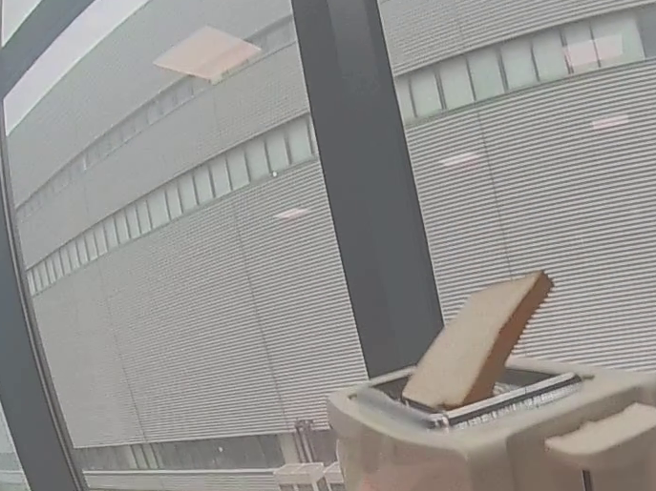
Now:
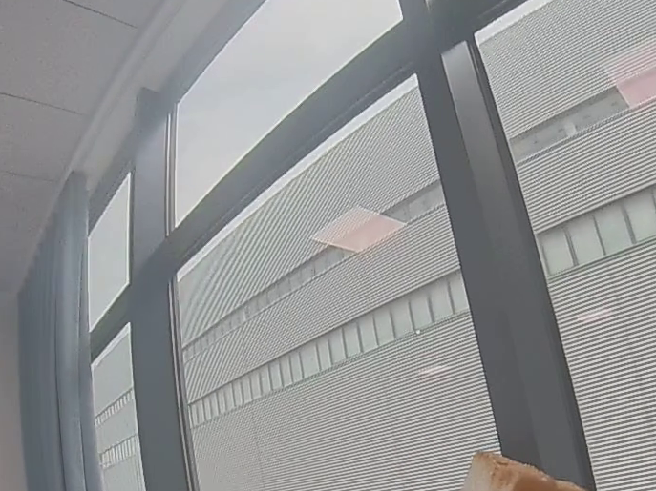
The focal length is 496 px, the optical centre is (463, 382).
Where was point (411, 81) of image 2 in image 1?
out of view
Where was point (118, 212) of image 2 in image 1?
out of view
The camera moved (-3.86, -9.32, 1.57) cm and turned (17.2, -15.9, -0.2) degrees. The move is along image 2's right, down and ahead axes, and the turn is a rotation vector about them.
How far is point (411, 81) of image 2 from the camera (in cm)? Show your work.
Same point in image 1: out of view, so can't triangulate
Depth ≈ 101.1 cm
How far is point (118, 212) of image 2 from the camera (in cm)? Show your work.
Same point in image 1: out of view, so can't triangulate
Depth ≈ 200.1 cm
